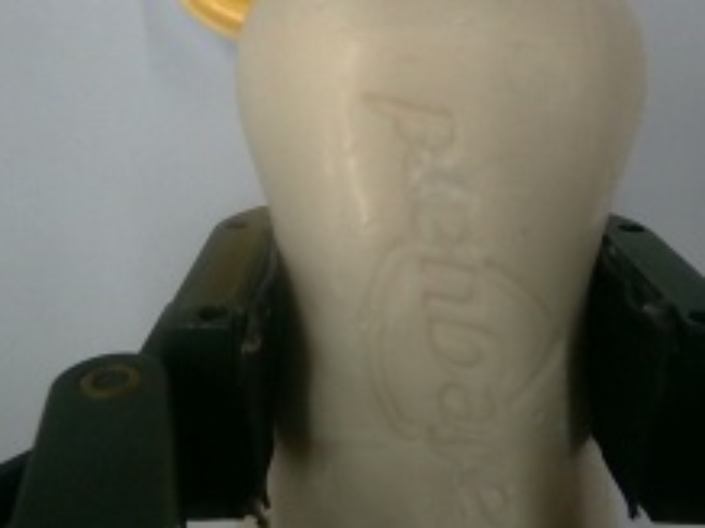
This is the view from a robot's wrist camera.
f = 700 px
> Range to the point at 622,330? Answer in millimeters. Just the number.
76
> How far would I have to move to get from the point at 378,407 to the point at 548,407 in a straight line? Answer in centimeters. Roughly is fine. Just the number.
2
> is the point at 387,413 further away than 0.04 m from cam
Yes.
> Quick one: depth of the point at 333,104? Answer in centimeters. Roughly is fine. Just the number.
7
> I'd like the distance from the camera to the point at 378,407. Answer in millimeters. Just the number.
69
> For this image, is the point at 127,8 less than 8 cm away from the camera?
No.
